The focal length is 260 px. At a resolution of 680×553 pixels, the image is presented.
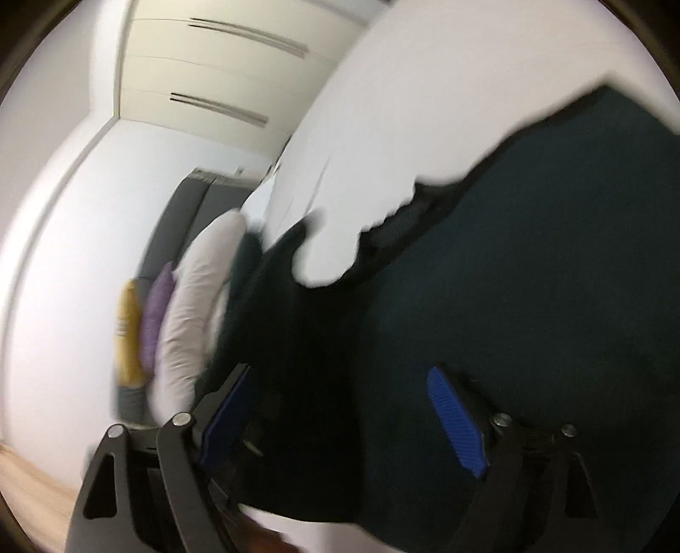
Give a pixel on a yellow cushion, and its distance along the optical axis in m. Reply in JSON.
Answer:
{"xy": [128, 332], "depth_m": 0.700}

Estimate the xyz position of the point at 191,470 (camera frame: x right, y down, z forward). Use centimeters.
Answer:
(-3.9, 4.8, 5.0)

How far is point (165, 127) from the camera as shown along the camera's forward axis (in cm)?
155.5

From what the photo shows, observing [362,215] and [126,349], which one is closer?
[362,215]

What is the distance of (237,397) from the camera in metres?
0.09

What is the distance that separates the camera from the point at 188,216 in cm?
145.9

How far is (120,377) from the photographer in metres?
0.65

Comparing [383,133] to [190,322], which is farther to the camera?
[190,322]

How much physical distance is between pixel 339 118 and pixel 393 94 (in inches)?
10.22

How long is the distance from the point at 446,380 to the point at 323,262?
34.2 cm

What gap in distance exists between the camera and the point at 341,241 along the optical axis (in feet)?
1.26

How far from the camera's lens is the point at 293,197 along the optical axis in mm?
761

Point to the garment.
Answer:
(531, 277)

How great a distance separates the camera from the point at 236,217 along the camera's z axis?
92.5cm

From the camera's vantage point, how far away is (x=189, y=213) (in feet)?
4.81

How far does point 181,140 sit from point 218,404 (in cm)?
241.4

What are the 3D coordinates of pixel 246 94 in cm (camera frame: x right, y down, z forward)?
(-67.3, -145.2, 144.2)

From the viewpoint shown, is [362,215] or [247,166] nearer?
[362,215]

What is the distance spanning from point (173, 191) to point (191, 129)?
58.0 cm
